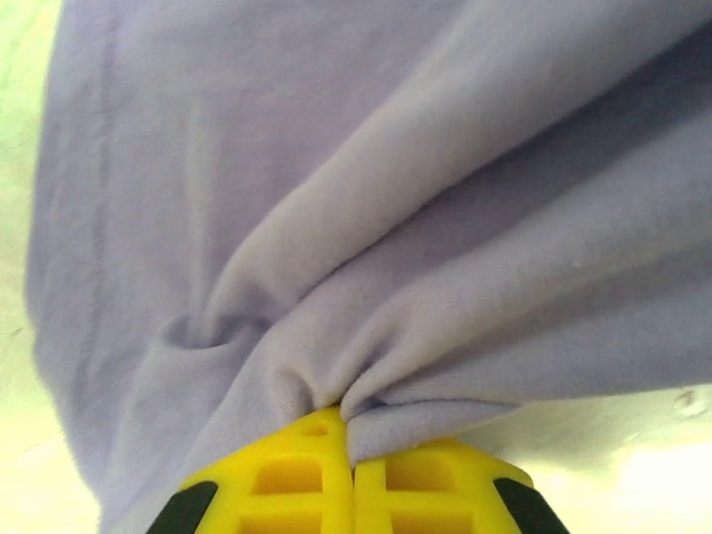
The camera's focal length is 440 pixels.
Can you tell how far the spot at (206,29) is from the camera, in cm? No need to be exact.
approximately 15 cm
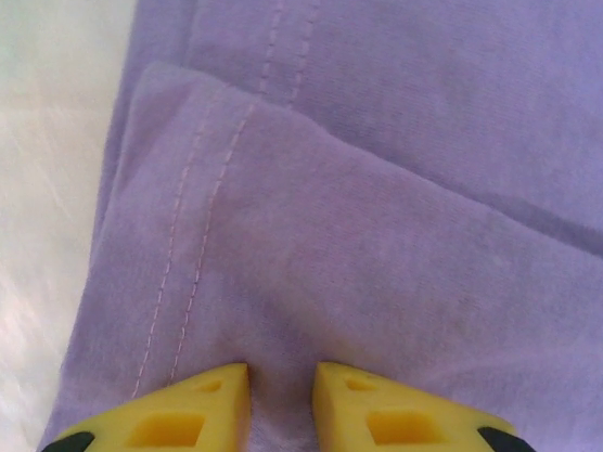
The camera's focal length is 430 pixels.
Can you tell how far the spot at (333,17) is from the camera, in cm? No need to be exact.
approximately 9 cm
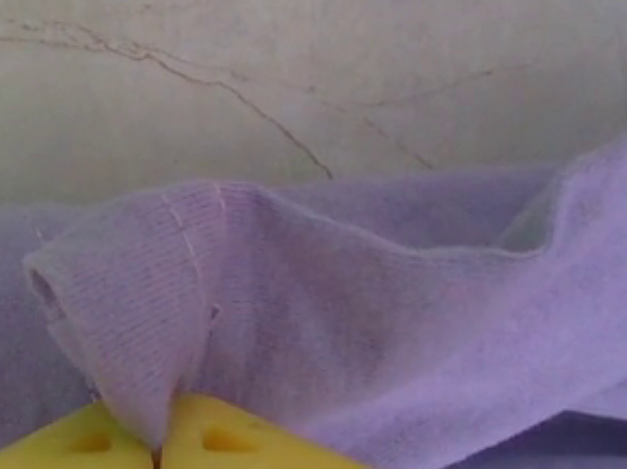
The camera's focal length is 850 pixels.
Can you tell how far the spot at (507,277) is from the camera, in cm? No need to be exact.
approximately 13 cm
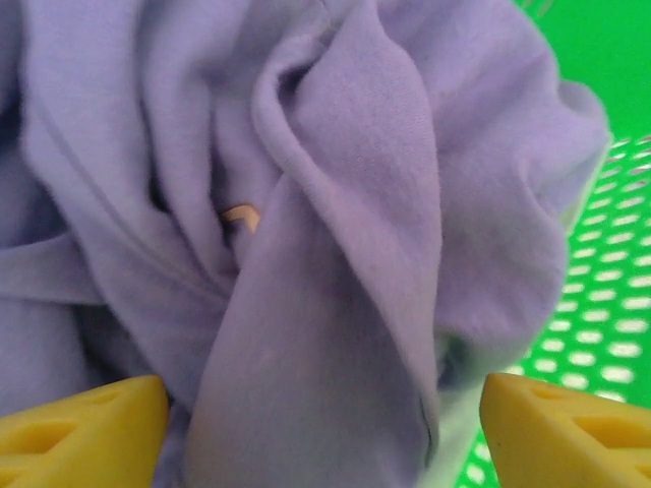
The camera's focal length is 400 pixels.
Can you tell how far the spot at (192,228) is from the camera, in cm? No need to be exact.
approximately 8 cm
